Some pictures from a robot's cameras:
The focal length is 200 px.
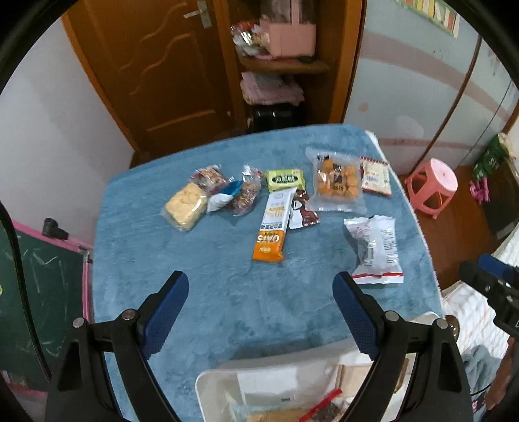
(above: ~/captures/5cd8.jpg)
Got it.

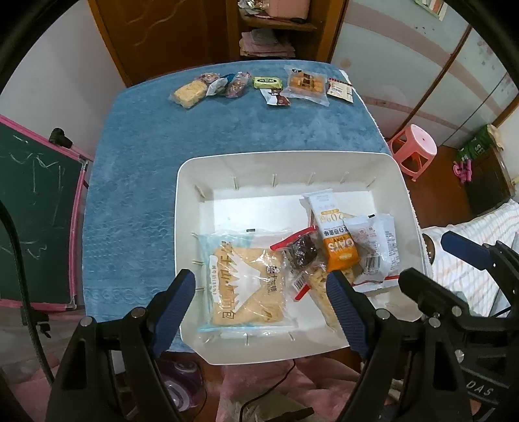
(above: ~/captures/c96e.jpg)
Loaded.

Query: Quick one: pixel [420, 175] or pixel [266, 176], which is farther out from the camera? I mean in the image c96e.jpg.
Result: pixel [420, 175]
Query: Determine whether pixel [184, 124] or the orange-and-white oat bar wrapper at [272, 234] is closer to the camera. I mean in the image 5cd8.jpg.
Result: the orange-and-white oat bar wrapper at [272, 234]
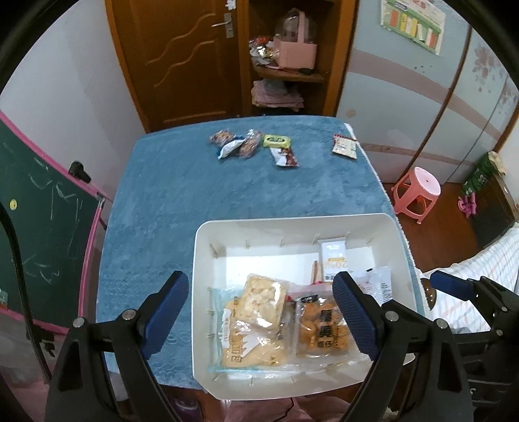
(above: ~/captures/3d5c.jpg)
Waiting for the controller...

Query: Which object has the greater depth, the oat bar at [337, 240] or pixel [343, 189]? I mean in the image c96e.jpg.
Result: pixel [343, 189]
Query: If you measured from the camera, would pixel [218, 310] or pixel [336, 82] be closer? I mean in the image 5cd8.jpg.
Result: pixel [218, 310]
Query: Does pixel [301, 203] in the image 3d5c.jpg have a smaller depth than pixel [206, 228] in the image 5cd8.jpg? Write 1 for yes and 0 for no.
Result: 0
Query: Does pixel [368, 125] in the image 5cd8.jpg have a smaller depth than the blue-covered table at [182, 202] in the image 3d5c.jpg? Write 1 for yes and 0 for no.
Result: 0
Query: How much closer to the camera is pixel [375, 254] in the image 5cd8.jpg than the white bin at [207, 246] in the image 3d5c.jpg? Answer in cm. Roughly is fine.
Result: 7 centimetres
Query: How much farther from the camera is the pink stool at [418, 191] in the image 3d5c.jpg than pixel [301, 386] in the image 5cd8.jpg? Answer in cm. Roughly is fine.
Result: 73 centimetres
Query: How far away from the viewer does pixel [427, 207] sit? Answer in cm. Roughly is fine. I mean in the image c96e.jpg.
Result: 107 centimetres
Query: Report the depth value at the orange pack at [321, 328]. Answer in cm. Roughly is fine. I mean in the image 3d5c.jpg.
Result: 22 centimetres
